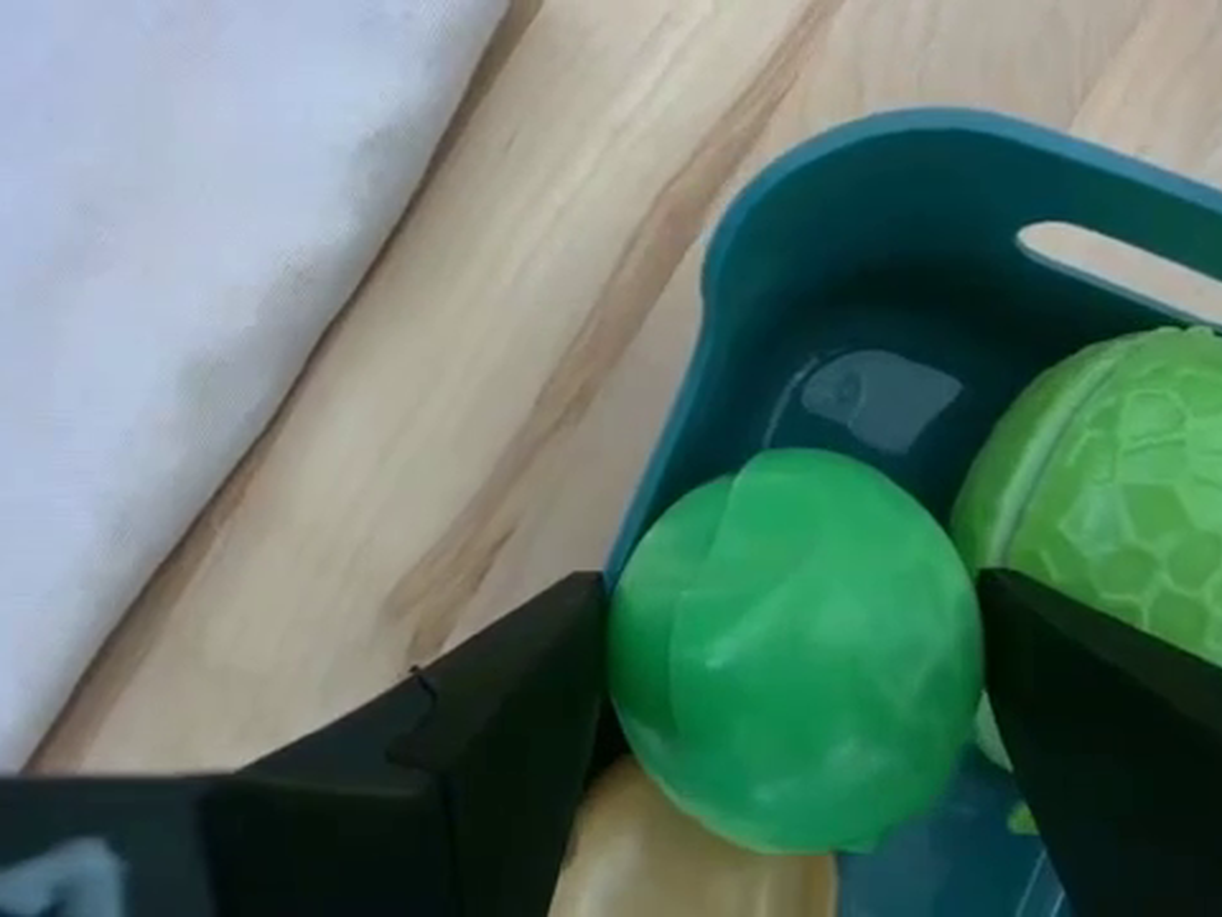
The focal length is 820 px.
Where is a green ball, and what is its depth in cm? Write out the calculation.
Location: (793, 615)
Opposite edges: (788, 452), (802, 849)
Apparent span = √((802 − 788)² + (849 − 452)²) = 397 px
True span ≈ 4.1 cm
Distance = focal length × true span / apparent span = 820 × 4.1 / 397 = 8.5 cm
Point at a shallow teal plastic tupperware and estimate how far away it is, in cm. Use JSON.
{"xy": [889, 317], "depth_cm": 13.2}
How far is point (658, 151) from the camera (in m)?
0.142
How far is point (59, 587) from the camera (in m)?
0.130
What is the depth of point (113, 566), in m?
0.135
